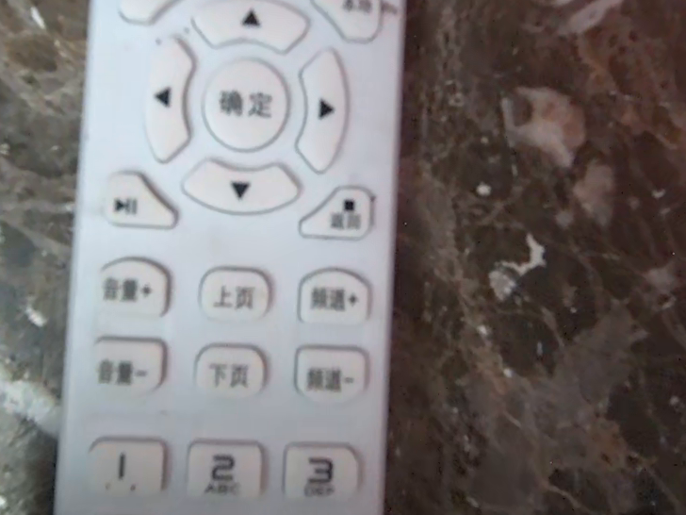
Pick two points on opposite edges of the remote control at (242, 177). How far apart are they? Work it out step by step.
True span ≈ 4.9 cm
Edge pixels: (80, 170), (395, 184)
Span in pixels = √((395 - 80)² + (184 - 170)²) = 315 px
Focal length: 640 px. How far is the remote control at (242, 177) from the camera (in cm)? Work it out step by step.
Depth = focal length × true span / span in pixels = 640 × 4.9 / 315 = 10.0 cm
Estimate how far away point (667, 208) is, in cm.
12.1
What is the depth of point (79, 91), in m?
0.113
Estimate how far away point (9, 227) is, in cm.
11.1
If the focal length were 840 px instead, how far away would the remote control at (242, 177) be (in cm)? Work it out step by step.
Depth = focal length × true span / span in pixels = 840 × 4.9 / 315 = 13.1 cm
